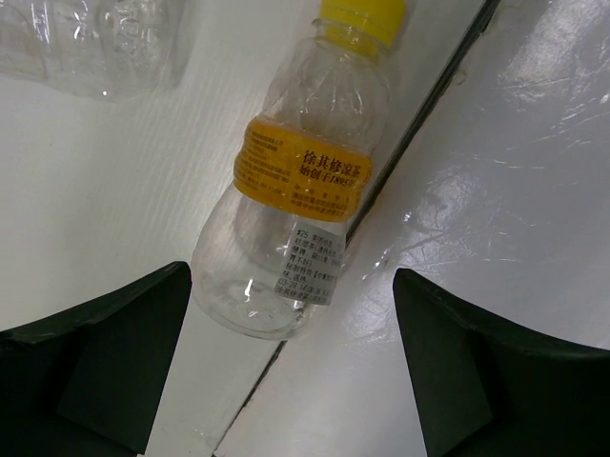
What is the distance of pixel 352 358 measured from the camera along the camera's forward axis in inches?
8.78

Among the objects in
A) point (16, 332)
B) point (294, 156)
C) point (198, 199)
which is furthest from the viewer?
point (198, 199)

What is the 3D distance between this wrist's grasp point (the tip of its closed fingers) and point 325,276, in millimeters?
15

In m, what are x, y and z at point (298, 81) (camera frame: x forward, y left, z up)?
(0.164, 0.003, 0.066)

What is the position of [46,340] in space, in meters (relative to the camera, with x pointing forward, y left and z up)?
(0.071, 0.050, -0.021)

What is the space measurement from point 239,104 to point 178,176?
0.05 meters

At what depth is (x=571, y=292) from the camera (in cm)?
19.4

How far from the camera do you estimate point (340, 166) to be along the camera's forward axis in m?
0.14

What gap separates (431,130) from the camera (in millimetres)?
177

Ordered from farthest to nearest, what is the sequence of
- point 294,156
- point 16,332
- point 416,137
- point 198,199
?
1. point 198,199
2. point 416,137
3. point 294,156
4. point 16,332

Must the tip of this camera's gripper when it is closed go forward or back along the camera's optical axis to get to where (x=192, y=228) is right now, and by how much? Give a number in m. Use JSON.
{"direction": "forward", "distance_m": 0.060}

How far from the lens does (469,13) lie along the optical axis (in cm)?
16.1

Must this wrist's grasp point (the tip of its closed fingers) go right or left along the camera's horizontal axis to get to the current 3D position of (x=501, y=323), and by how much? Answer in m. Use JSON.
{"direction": "right", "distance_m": 0.053}

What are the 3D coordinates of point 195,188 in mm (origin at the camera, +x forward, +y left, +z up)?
(202, 59, 23)

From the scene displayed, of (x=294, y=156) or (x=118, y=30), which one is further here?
(x=118, y=30)

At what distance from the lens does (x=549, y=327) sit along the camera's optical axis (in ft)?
0.66

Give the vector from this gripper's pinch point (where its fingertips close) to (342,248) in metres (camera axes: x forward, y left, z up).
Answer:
(0.014, -0.022, 0.010)

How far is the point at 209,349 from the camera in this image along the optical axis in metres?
0.24

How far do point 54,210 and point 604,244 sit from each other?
297mm

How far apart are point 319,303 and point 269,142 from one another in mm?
69

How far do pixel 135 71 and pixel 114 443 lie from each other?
0.17m

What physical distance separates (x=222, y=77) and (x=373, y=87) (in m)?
0.07

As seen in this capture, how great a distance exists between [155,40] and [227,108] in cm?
4.6

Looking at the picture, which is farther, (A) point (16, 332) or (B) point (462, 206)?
(B) point (462, 206)

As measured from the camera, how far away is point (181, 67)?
0.18 meters

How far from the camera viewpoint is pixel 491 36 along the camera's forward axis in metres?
0.16

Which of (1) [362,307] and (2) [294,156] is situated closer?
(2) [294,156]
